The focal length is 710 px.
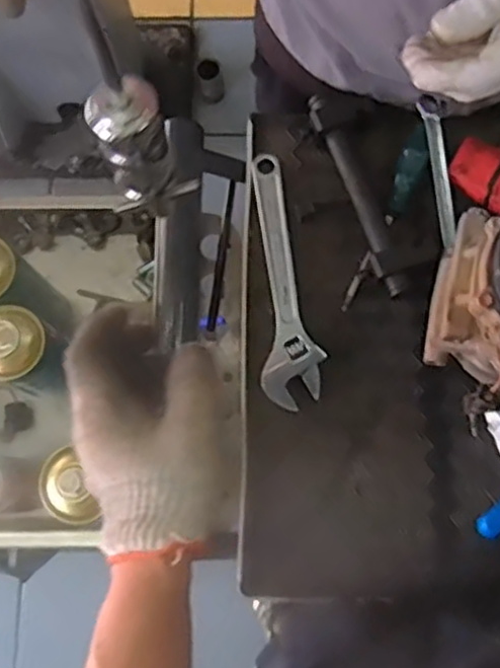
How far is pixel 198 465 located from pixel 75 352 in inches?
4.20

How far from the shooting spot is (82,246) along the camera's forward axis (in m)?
0.771

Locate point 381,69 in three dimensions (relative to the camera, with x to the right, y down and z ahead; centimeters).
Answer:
(12.0, -24.0, 64.6)

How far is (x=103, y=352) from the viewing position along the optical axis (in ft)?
1.457

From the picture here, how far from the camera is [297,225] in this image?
0.665 m

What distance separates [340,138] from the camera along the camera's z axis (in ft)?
2.182

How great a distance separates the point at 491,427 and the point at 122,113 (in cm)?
40.8

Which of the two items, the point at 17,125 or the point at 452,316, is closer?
the point at 452,316

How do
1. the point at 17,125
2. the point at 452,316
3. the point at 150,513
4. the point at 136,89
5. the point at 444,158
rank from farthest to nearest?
the point at 17,125, the point at 444,158, the point at 452,316, the point at 136,89, the point at 150,513

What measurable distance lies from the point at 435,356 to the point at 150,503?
0.997 ft

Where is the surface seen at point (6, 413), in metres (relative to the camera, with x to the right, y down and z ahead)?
(-0.240, 0.079, 0.704)

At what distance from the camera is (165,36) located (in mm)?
1689

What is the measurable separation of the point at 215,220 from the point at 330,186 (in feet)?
0.542

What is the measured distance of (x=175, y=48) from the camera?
169.6cm

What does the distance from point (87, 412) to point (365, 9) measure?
0.400 metres

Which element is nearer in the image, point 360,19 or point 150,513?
point 150,513

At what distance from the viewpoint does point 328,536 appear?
1.965ft

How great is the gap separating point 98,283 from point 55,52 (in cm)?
78.3

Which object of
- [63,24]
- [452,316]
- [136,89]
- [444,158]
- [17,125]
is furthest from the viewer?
[17,125]

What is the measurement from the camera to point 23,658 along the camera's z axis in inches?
52.25

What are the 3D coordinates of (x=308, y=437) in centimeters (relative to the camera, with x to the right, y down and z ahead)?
(5.2, 9.2, 62.2)

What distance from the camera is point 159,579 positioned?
1.337 ft
